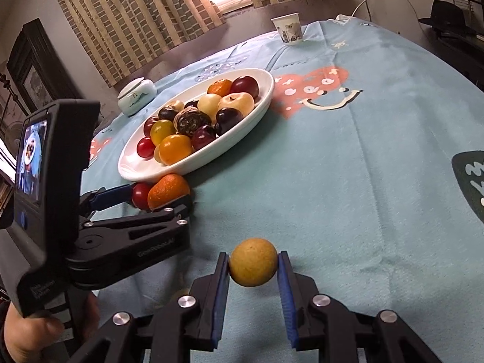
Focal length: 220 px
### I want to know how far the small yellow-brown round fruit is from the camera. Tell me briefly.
10.7 cm or so.

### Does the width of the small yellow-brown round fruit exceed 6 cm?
No.

